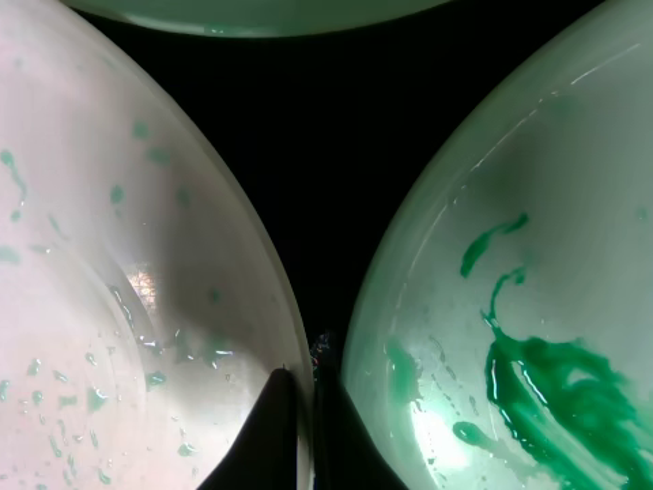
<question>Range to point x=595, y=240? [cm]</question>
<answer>approximately 9.8 cm</answer>
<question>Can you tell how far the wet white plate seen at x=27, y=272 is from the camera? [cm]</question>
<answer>approximately 9.3 cm</answer>
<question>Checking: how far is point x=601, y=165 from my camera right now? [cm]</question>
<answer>approximately 9.4 cm</answer>
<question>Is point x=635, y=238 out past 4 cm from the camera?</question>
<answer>yes</answer>
